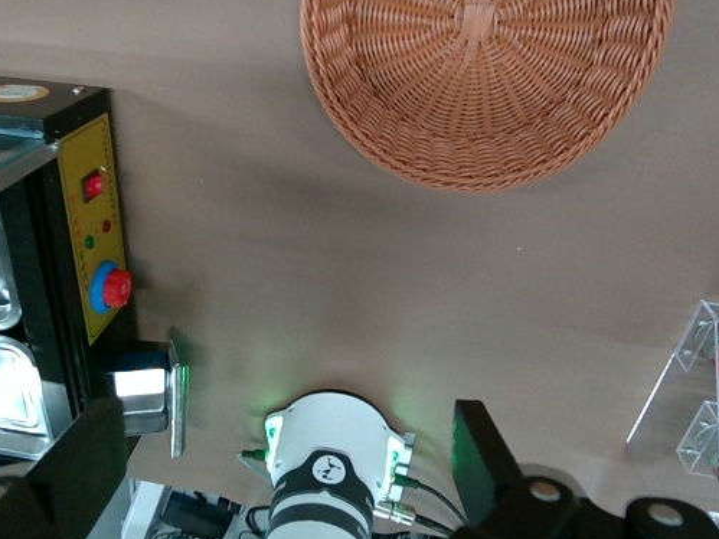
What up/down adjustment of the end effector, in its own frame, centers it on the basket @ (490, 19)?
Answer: up: 7.0 inches
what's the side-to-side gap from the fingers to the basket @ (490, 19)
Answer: right: 5.9 inches
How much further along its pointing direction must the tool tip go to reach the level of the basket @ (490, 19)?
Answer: 14.0 inches
